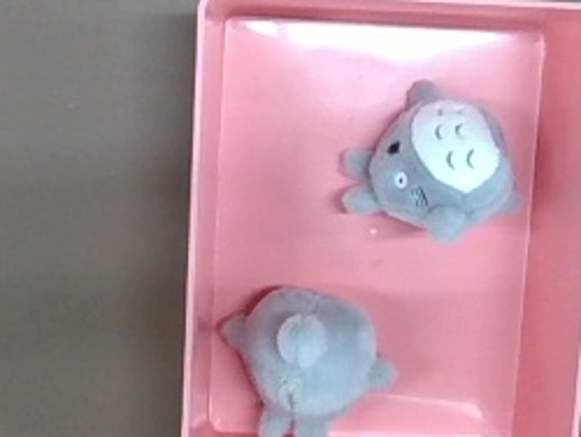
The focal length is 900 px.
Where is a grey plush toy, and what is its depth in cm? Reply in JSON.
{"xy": [440, 173], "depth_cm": 54.8}
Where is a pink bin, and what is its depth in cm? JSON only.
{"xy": [305, 75], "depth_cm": 61.8}
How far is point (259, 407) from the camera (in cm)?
64.4
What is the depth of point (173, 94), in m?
0.619
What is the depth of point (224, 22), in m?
0.602
